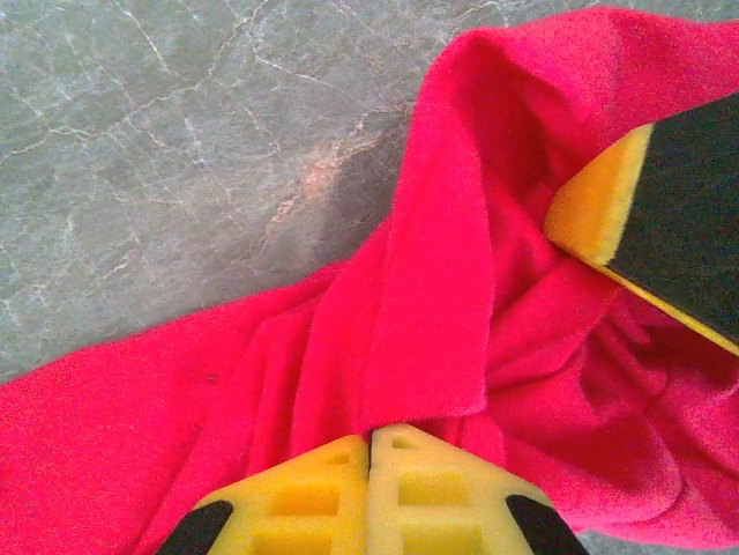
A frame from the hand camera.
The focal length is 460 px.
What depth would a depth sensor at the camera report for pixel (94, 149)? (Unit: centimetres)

14.3

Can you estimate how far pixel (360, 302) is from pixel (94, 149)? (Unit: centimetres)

10.2

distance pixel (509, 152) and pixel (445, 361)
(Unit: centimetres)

6.5

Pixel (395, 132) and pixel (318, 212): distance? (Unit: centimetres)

4.1

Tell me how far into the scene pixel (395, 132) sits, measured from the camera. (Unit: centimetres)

16.7

